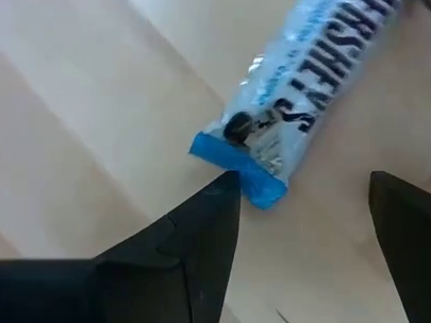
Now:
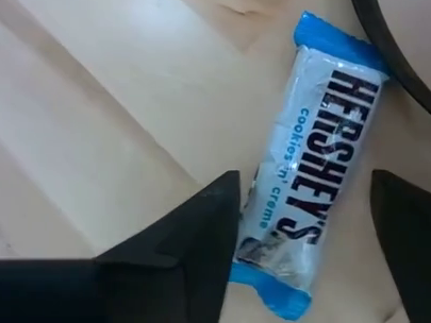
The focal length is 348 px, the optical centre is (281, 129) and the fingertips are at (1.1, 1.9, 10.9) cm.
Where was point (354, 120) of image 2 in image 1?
[374, 20]
